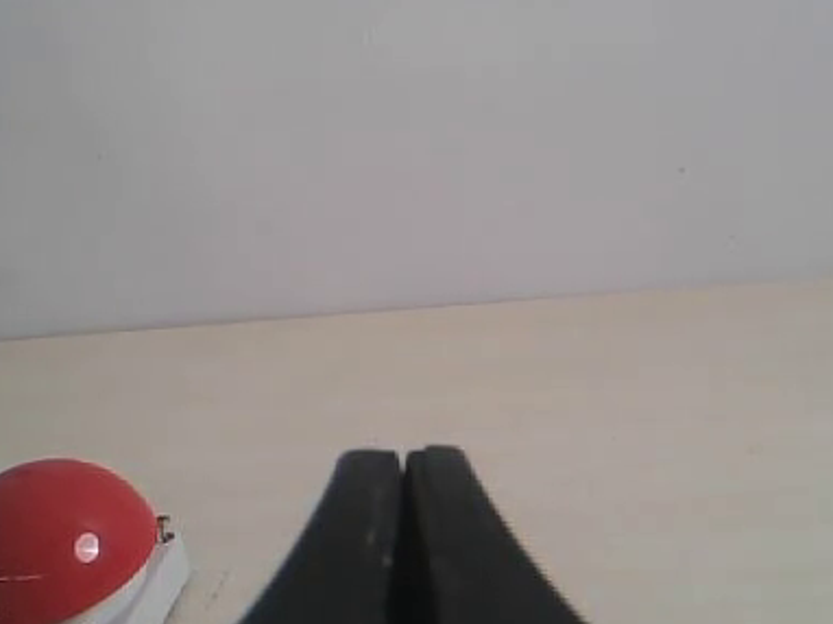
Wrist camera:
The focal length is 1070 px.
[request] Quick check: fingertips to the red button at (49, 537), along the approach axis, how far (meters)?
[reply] 0.245 meters ahead.
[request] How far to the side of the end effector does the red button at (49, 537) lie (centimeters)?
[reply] It comes to 12.9 centimeters to the left.
